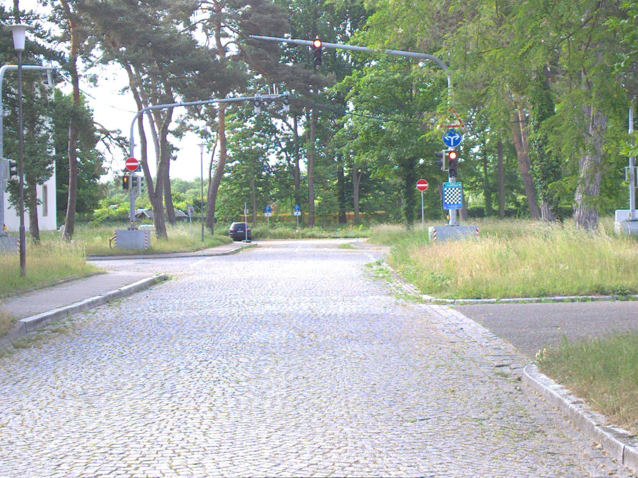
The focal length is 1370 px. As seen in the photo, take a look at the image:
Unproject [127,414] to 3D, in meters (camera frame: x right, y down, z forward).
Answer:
(-1.49, 1.36, 10.66)

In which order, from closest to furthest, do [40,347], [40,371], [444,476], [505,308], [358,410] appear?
[444,476] < [358,410] < [40,371] < [40,347] < [505,308]

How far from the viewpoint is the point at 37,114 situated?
57531 mm

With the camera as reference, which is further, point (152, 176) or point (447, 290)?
point (152, 176)

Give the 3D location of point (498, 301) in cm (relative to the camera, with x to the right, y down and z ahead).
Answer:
(317, 109, 2410)

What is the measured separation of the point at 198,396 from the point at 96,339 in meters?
6.30

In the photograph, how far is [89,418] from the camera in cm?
1048

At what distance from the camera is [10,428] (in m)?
10.2

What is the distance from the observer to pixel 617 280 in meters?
24.7

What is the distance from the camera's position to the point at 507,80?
15.9 m

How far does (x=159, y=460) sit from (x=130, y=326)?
11076 millimetres

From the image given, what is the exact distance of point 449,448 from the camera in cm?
899

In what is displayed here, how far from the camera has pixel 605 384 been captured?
36.0ft

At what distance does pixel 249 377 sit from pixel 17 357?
433 centimetres

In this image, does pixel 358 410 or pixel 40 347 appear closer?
pixel 358 410

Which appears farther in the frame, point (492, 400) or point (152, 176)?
point (152, 176)

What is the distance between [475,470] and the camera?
8.42 metres

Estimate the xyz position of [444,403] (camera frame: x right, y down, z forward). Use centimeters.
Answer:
(103, 134, 1121)

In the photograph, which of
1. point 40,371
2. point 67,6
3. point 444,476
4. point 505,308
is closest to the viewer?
point 444,476

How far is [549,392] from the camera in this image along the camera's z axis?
11.9 meters

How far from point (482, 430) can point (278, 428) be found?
147 cm

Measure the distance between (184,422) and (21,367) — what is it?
16.8 feet

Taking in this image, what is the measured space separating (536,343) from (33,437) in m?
8.21
